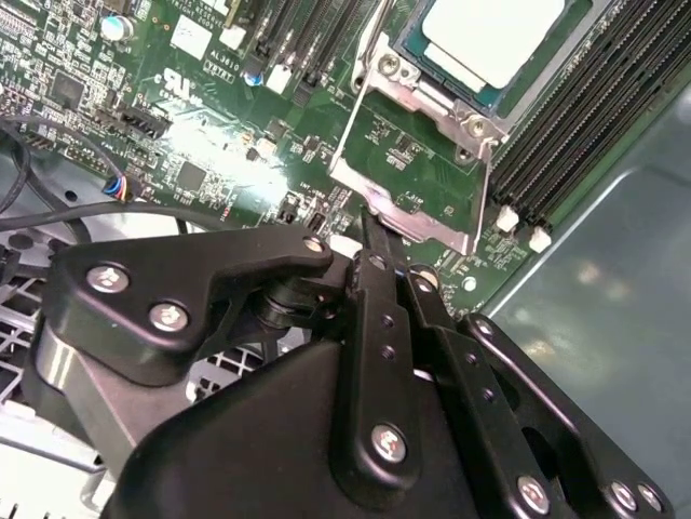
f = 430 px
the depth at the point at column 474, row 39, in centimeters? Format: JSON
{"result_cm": 16.6}

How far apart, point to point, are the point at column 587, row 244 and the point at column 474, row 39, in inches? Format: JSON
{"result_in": 4.1}

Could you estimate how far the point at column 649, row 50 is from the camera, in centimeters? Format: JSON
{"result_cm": 17.6}

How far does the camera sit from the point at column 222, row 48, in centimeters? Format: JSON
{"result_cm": 17.3}

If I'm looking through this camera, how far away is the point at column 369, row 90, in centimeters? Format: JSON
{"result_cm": 18.0}

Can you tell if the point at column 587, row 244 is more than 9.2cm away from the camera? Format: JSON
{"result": true}

